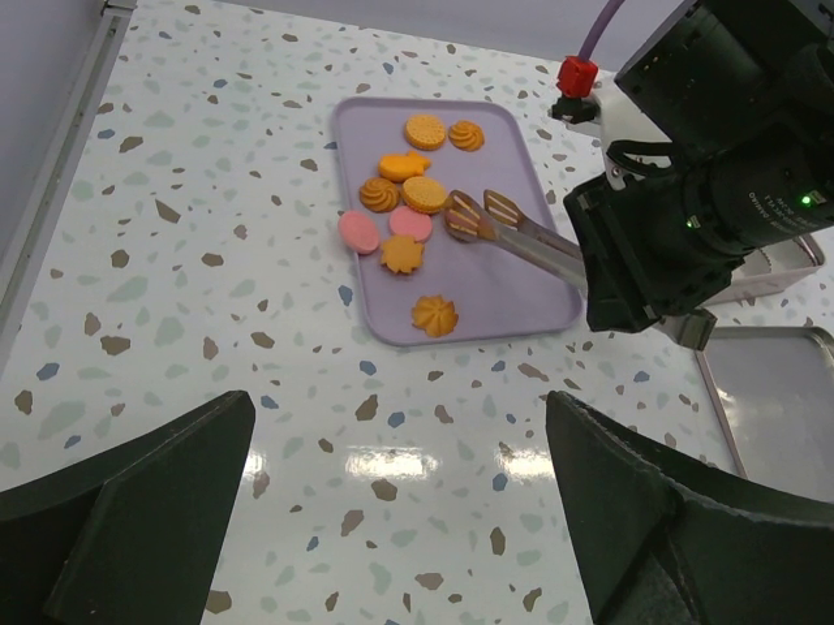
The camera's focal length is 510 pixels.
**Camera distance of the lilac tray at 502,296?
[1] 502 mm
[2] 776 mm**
[1] 502 mm

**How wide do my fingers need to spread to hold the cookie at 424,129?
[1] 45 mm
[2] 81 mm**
[1] 45 mm

